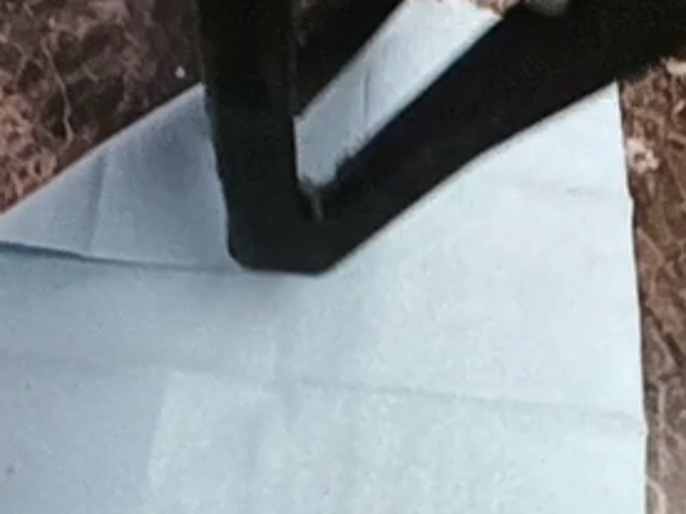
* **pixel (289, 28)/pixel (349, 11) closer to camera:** pixel (289, 28)
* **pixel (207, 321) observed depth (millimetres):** 154
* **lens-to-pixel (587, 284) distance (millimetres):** 163
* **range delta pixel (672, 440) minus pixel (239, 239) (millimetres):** 28
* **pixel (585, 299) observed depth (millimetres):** 162
